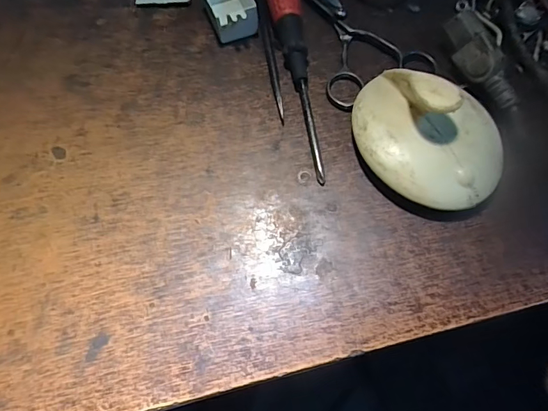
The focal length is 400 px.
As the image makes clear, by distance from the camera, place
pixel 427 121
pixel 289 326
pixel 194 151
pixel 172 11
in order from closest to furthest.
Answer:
1. pixel 289 326
2. pixel 427 121
3. pixel 194 151
4. pixel 172 11

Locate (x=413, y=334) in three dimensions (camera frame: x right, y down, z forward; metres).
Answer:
(0.068, 0.063, 0.193)

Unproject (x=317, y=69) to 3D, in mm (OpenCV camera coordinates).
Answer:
(29, -89, 265)

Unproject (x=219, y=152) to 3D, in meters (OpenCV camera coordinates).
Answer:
(-0.033, -0.032, 0.241)

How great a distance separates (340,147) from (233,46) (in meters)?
0.107

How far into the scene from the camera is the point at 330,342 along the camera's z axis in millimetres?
194

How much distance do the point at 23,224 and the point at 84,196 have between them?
0.035m

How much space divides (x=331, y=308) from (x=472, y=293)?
0.071m

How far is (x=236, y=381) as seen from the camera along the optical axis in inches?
7.42

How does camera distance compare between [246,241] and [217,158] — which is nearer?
[246,241]

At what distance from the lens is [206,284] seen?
8.21 inches

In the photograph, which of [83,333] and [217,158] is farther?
[217,158]

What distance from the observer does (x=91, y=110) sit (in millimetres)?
257

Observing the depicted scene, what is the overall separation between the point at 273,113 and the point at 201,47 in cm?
7.5

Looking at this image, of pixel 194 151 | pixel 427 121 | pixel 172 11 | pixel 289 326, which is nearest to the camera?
pixel 289 326

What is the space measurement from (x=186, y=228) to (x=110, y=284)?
4.8cm

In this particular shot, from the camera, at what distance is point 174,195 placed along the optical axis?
23.0 centimetres

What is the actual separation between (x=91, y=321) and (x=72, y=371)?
0.023 metres

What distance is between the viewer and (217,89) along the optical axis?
0.261 m

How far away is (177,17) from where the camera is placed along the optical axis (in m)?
0.287

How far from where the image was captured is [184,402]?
0.186m

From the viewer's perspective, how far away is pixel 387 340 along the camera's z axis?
0.634 feet

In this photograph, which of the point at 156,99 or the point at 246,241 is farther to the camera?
the point at 156,99
